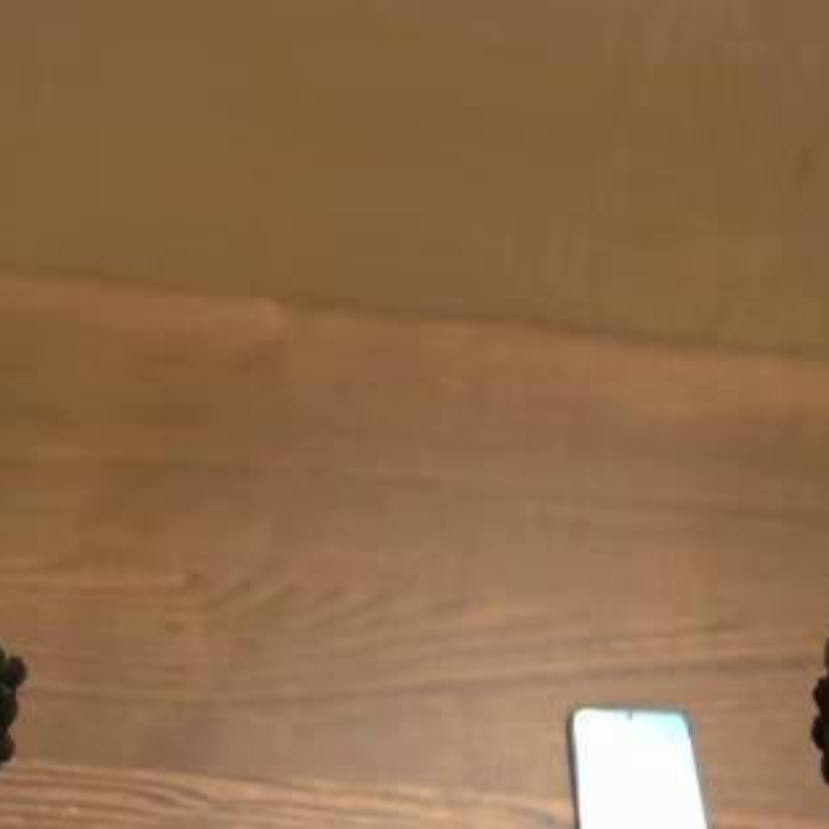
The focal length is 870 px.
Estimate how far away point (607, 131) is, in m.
0.602
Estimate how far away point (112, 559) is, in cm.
56.8
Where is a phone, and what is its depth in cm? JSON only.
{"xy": [636, 761], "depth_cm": 51.8}
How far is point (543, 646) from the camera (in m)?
0.563
